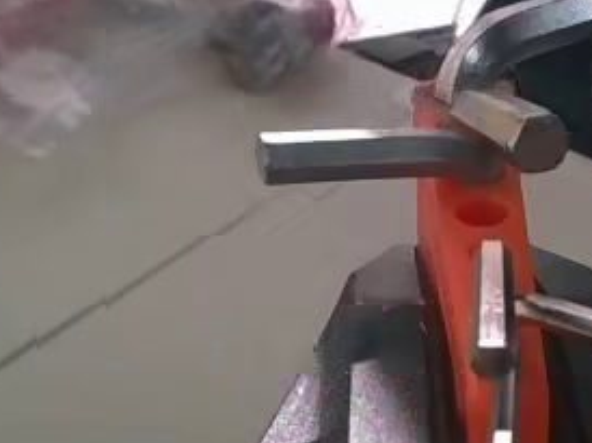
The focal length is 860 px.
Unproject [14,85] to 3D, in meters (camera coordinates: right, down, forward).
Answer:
(-0.134, -0.065, 0.424)

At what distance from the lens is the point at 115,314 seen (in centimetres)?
34.1

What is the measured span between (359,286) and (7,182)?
35.5 cm

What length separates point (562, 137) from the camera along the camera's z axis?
76mm

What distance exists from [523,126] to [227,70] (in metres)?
0.521

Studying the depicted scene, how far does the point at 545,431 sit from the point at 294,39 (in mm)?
535

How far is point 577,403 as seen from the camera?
2.53 inches

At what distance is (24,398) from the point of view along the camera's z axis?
291mm

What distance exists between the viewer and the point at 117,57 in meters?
0.511

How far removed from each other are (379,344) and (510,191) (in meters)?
0.019

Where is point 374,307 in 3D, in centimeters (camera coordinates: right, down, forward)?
(0.7, 0.8, 7.7)

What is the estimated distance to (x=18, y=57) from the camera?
0.445 metres

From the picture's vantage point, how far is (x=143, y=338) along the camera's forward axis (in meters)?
0.333

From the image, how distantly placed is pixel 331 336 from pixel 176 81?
0.494 m

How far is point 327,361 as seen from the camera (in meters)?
0.072

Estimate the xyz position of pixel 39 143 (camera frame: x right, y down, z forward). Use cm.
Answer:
(-11.7, -3.6, 40.6)

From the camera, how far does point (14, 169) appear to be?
41.9cm

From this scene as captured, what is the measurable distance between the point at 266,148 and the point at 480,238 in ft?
0.068
